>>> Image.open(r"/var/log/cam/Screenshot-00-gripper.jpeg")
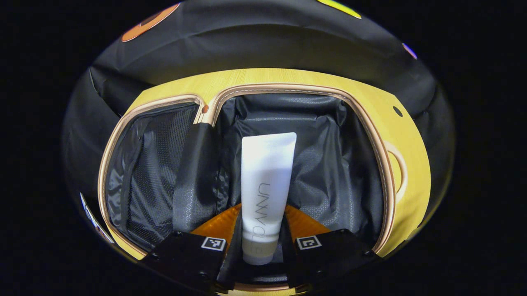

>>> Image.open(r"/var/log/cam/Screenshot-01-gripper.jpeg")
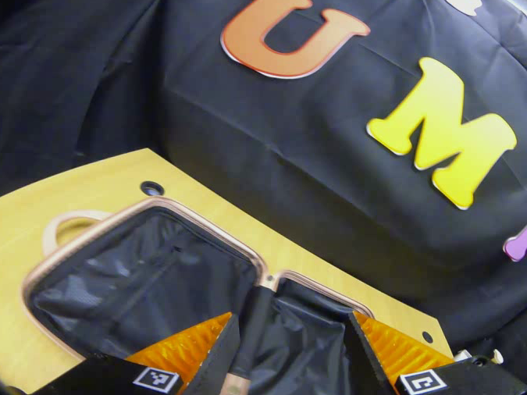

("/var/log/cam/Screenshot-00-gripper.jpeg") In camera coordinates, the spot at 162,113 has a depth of 6.2 inches.
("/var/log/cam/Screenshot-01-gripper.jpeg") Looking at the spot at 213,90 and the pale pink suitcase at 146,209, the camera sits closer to the pale pink suitcase at 146,209.
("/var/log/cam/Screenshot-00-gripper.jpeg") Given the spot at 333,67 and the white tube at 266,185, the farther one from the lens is the spot at 333,67.
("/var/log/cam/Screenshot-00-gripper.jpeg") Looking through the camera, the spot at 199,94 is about 9.7 inches away.
